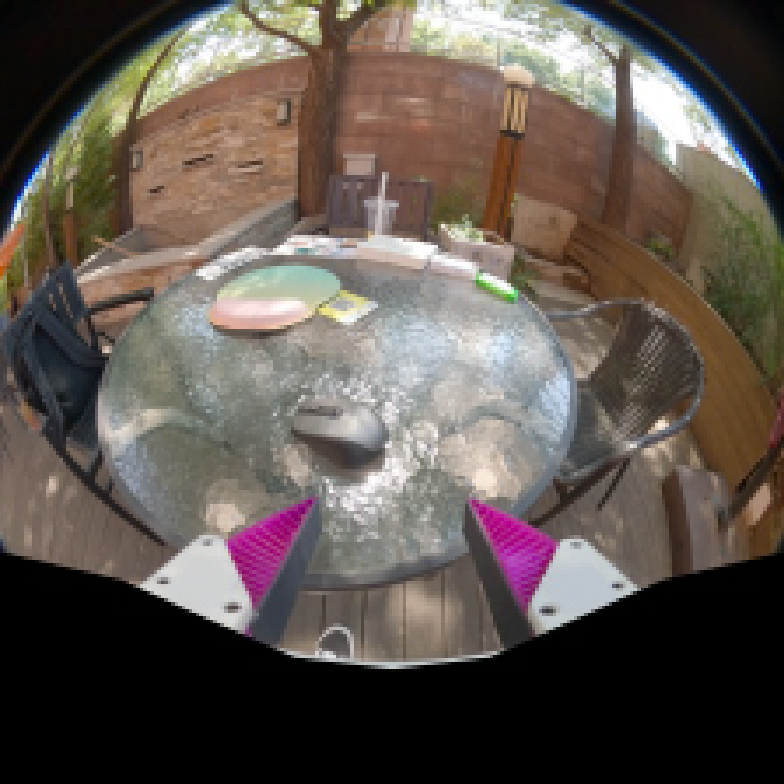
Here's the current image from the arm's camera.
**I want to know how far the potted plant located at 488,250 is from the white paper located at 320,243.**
Around 137.0 centimetres, point to point.

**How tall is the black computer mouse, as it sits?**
It's 3.6 centimetres tall.

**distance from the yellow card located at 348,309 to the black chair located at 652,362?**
My estimate is 94.7 centimetres.

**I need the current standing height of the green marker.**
It stands 1.8 centimetres high.

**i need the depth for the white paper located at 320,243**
I'd estimate 69.2 centimetres.

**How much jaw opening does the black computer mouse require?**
5.6 centimetres

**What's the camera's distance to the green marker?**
I'd estimate 57.5 centimetres.

